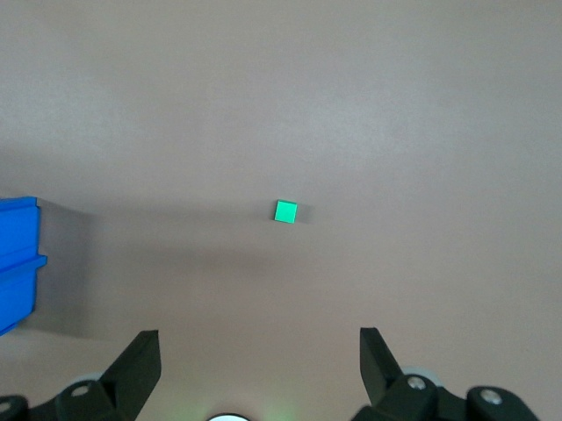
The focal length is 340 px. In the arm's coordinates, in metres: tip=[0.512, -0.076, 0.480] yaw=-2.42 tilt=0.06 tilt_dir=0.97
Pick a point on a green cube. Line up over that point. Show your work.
Green cube: at (285, 212)
Going straight down, the gripper lands at: (289, 212)
Error right in the image ≈ -0.006 m
Error up in the image ≈ -0.001 m
Image right, in the arm's axes = (cos(yaw), sin(yaw)) = (cos(-2.42), sin(-2.42)) = (-0.751, -0.661)
Image up, in the arm's axes = (-sin(yaw), cos(yaw)) = (0.661, -0.751)
Move = error right × image right + error up × image up = -0.006 × (-0.751, -0.661) + (-0.001) × (0.661, -0.751) = (0.004, 0.005) m
Goal = tip + move = (0.512, -0.076) + (0.004, 0.005) = (0.516, -0.071) m
Distance to move = √(0.004² + 0.005²) = 0.006 m
Lined up already (within 0.02 m)? 0.006 < 0.02, so yes
